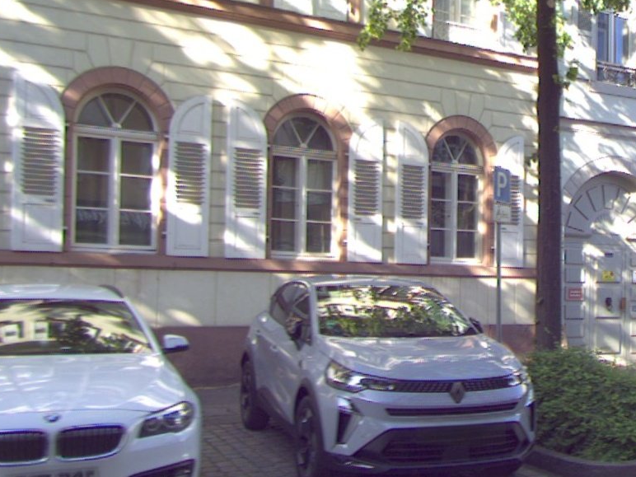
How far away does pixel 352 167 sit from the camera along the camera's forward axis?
41.7ft

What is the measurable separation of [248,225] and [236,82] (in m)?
1.98

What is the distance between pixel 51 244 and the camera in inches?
443

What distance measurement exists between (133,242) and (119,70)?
2237 mm

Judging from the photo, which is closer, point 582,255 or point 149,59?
point 149,59

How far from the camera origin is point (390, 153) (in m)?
13.0

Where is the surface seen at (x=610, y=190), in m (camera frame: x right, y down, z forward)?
(5.55, -0.89, 14.80)

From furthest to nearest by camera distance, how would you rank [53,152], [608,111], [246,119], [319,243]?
[608,111] > [319,243] > [246,119] > [53,152]

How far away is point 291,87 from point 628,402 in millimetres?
7343

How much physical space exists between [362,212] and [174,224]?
9.18 ft

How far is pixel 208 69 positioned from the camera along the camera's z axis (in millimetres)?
12053

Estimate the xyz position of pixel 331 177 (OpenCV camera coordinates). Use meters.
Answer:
(0.24, -0.92, 12.89)

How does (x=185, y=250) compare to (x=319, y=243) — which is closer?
(x=185, y=250)

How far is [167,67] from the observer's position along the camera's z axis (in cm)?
1188

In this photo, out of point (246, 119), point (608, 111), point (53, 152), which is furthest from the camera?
point (608, 111)

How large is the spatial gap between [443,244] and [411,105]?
2308 mm

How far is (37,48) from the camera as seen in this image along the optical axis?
11.3 m

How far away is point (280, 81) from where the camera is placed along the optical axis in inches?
488

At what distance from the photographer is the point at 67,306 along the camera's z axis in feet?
27.9

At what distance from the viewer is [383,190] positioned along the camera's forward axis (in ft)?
42.4

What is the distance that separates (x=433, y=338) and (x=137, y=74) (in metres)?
7.05

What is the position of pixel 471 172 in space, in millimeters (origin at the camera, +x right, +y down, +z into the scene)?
(2661, -1114, 13917)
